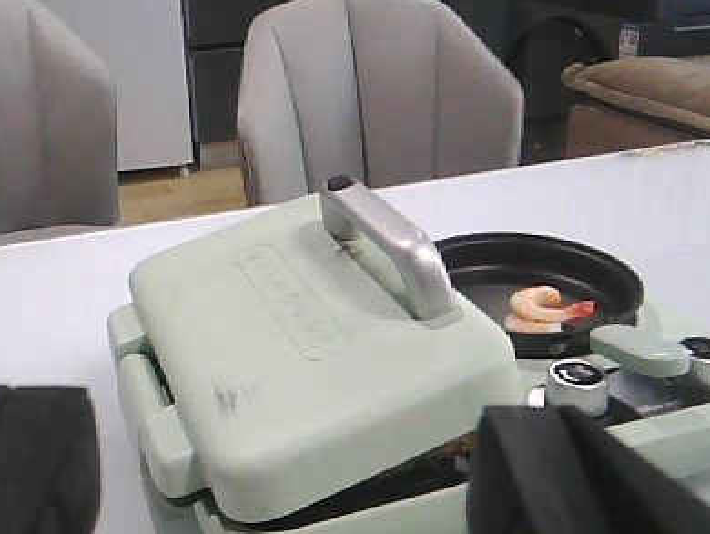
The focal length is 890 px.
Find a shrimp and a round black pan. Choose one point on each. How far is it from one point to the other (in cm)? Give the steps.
Shrimp: pixel (536, 305), depth ≈ 60.0 cm
Round black pan: pixel (488, 265), depth ≈ 68.9 cm
Offset in the image plane ≈ 2.8 cm
Depth offset = 68.9 - 60.0 = 8.9 cm
Straight-line distance = √(offset in the image plane² + depth offset²) = √(2.8² + 8.9²) = 9.3 cm
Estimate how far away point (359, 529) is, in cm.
43.1
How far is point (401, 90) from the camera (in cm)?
150.2
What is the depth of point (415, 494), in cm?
44.2
